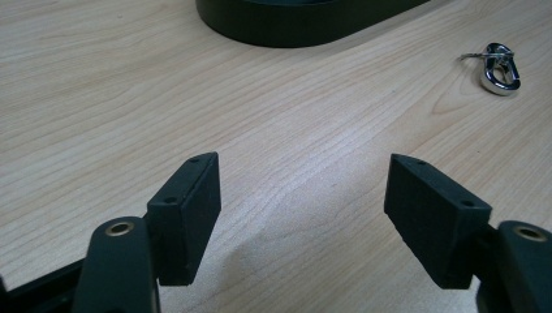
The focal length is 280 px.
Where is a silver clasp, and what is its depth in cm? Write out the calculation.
Pixel: (497, 63)
Opposite edges: (483, 52), (515, 92)
Size in the image = √((515 − 483)² + (92 − 52)²) = 51 px
Actual size ≈ 3.5 cm
Distance = focal length × actual size ÷ size in the image = 280 × 3.5 ÷ 51 = 19.2 cm
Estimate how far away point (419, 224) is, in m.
0.080
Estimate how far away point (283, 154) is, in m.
0.150
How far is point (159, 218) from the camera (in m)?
0.067
